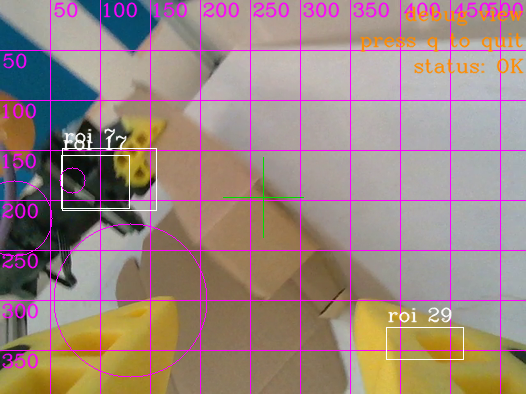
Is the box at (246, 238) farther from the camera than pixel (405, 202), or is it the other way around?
pixel (405, 202)
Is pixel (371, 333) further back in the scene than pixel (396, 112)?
No.
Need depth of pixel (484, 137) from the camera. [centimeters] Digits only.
27.7
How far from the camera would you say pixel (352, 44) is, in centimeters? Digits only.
46.1
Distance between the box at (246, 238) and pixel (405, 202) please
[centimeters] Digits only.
17.4
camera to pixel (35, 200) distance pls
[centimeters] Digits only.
26.2
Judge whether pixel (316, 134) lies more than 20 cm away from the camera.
Yes.
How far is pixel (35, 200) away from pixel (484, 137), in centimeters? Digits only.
38.2
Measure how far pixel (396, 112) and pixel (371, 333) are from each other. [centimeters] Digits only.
31.8
